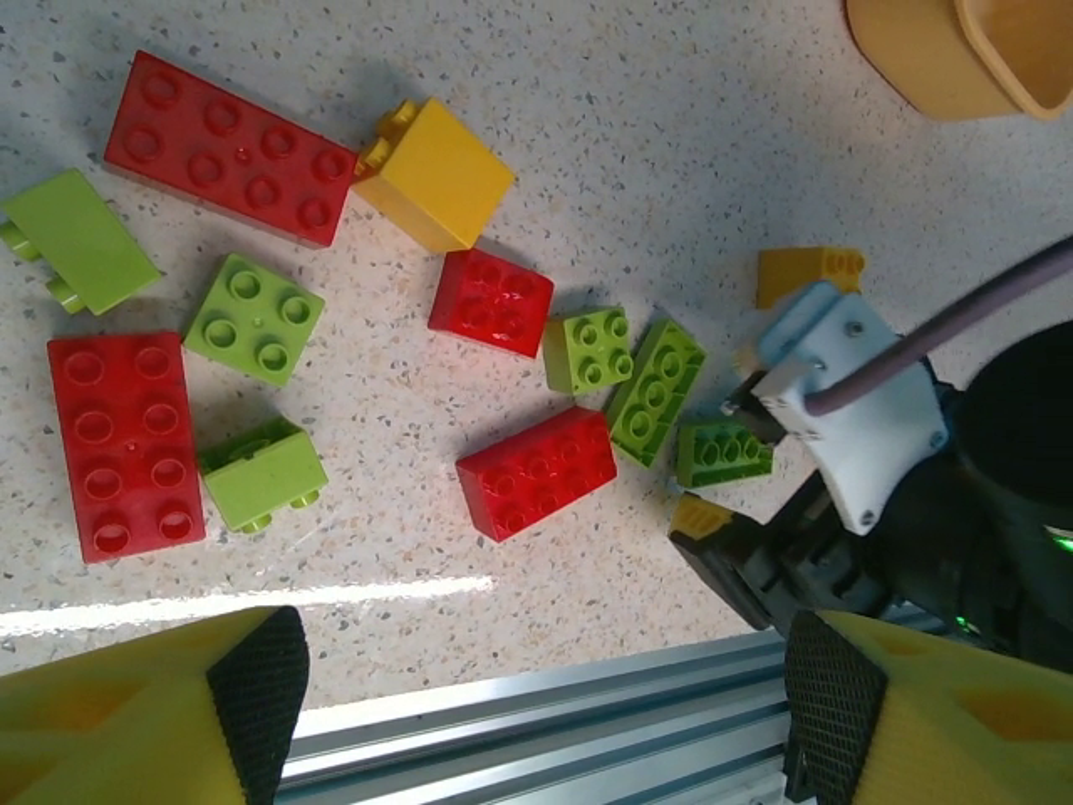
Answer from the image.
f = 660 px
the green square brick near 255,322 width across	3.1 cm.
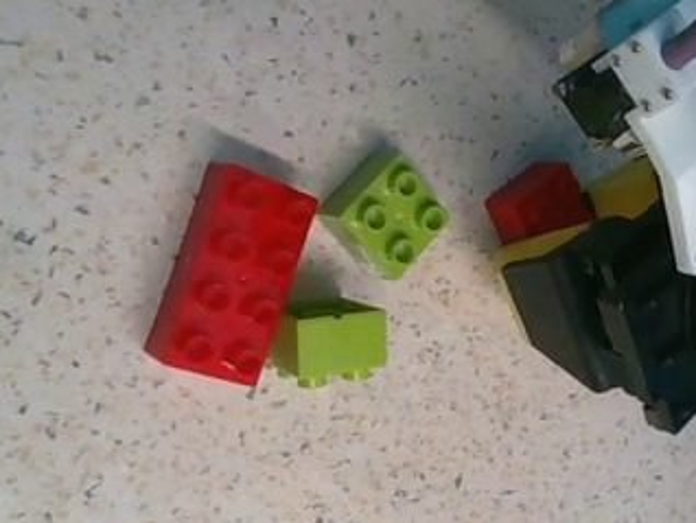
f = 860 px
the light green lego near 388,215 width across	3.5 cm.
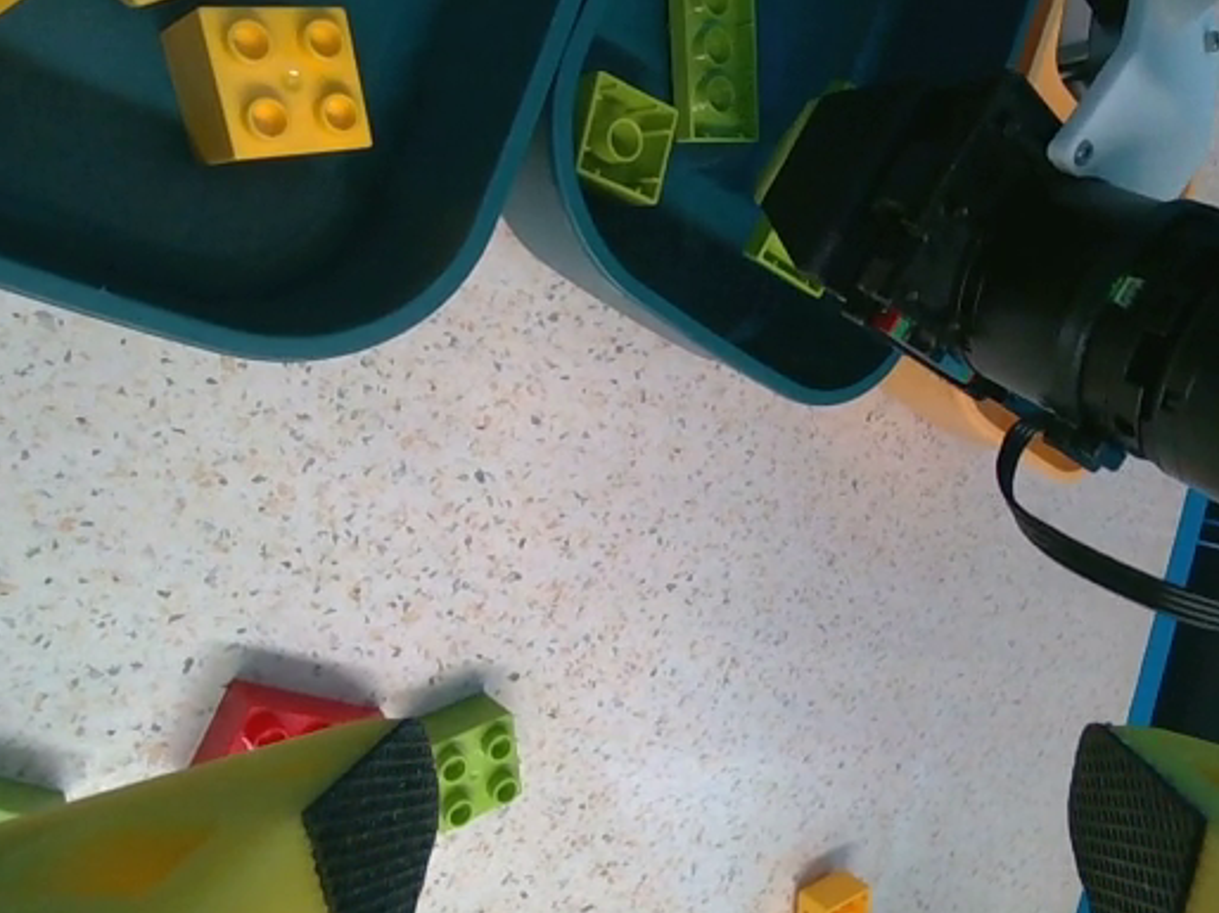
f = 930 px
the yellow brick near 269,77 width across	4.2 cm.
